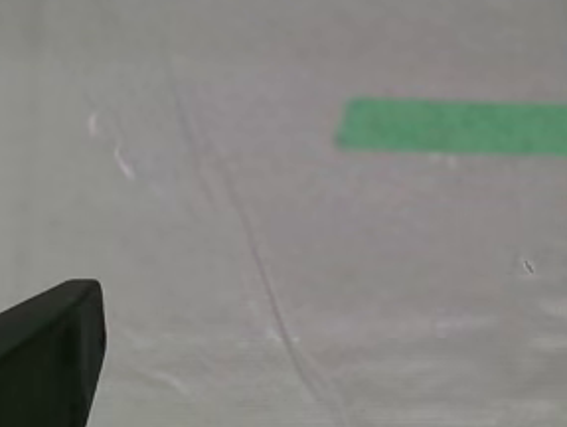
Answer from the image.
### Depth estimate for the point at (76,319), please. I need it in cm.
9.8

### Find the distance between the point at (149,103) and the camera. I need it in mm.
275

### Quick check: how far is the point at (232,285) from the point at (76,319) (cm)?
17.2

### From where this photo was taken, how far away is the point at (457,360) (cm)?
26.6

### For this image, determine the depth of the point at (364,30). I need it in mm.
274

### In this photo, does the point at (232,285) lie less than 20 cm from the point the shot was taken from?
No

